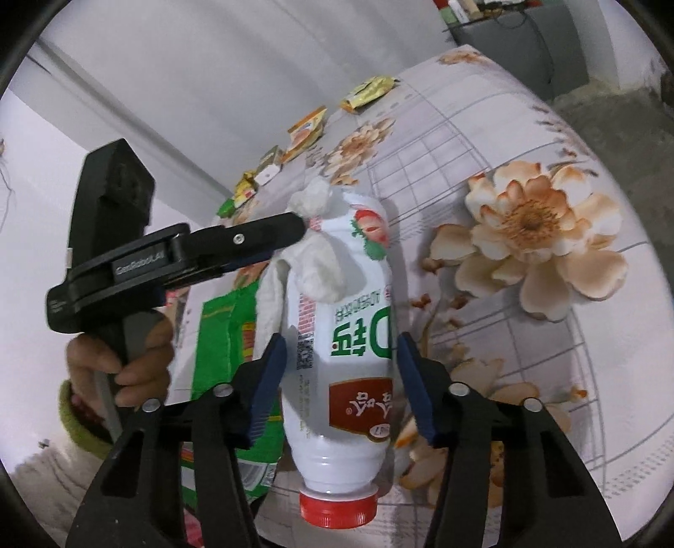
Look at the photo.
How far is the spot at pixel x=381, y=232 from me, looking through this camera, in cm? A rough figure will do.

Estimated at 15 cm.

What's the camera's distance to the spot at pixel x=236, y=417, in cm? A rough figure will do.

About 7 cm from the camera.

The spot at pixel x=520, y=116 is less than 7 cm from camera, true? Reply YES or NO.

NO.

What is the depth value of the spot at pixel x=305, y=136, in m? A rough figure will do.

It's about 0.39 m away.

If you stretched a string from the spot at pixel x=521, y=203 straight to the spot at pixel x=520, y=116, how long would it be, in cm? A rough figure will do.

Somewhere around 10 cm.

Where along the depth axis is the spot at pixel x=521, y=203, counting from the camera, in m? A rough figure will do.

Looks like 0.13 m.

